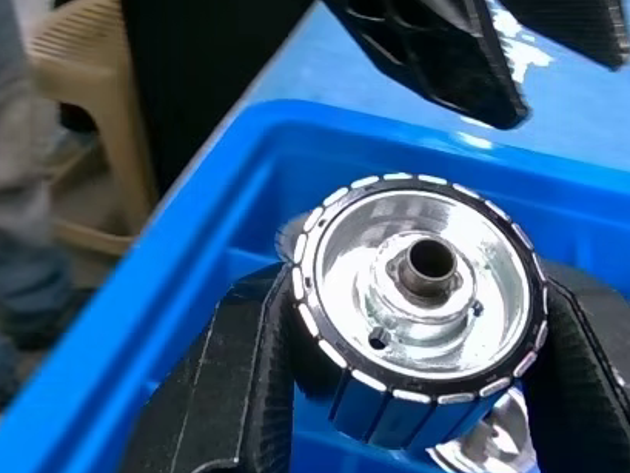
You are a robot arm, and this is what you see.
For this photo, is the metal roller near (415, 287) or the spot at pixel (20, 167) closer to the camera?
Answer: The metal roller near (415, 287).
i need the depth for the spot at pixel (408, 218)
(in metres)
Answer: 0.093 metres.
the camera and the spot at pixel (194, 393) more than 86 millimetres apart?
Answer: No.
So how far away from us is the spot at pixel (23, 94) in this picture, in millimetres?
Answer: 811 millimetres.
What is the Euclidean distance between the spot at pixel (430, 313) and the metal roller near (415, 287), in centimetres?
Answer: 0.4 centimetres.
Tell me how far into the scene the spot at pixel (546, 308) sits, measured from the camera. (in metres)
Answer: 0.081 metres.
